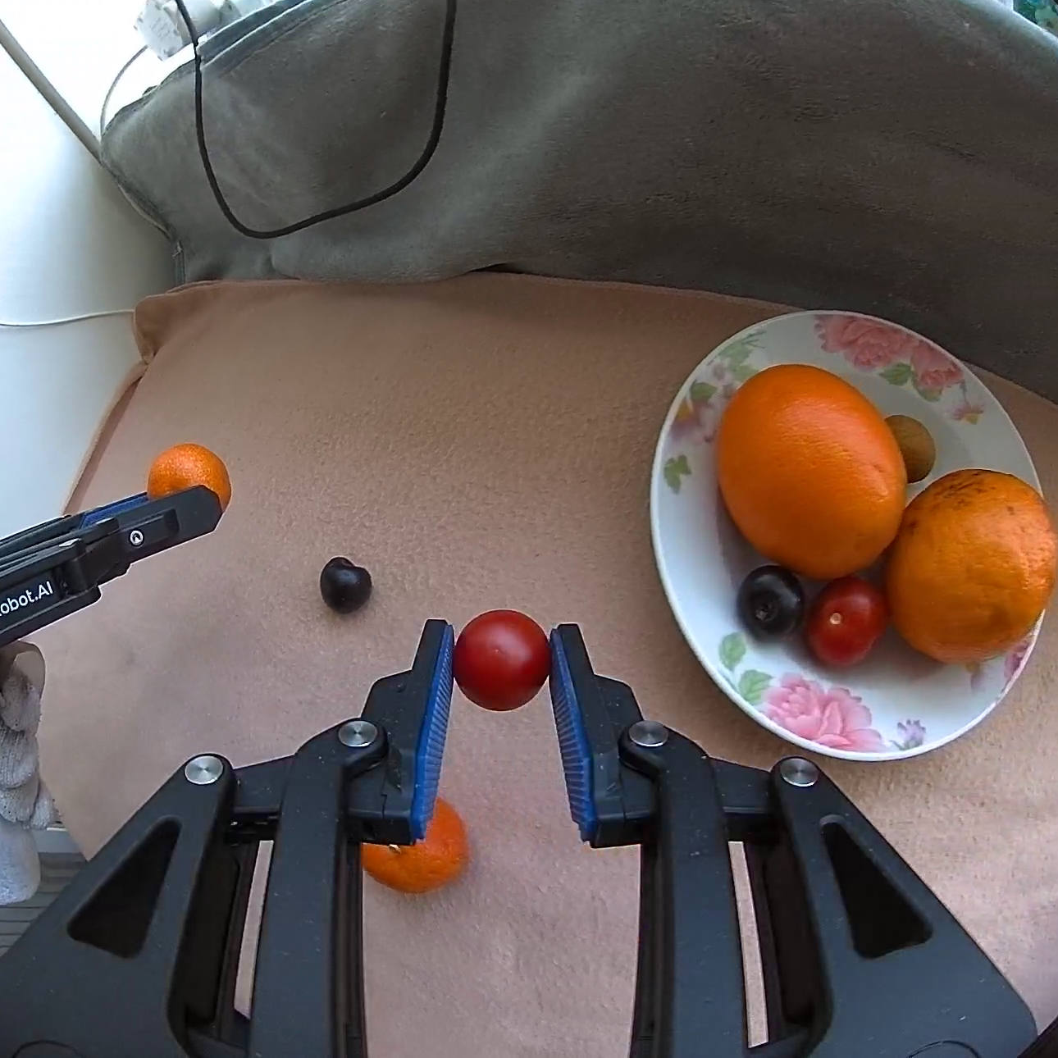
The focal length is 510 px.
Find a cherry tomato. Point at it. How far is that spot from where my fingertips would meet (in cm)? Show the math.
Where the fingertips would meet: at (499, 648), depth ≈ 12.9 cm
Cherry tomato: at (503, 656), depth ≈ 10.9 cm
Forward = object depth − fingertip depth = 10.9 − 12.9 = -2.0 cm
Right of the fingertips ≈ 0.1 cm
Down from the fingertips ≈ -0.4 cm
Total distance = √(forward² + right² + down²) = √((-2.0)² + 0.1² + (-0.4)²) = 2.0 cm
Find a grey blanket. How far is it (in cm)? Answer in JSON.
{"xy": [631, 97], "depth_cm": 12.4}
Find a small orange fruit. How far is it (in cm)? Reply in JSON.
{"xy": [421, 867], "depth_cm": 13.7}
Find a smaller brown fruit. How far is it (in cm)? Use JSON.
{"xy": [913, 437], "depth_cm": 14.7}
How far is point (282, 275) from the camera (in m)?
0.326
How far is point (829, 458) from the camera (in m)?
0.124
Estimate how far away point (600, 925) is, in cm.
13.5
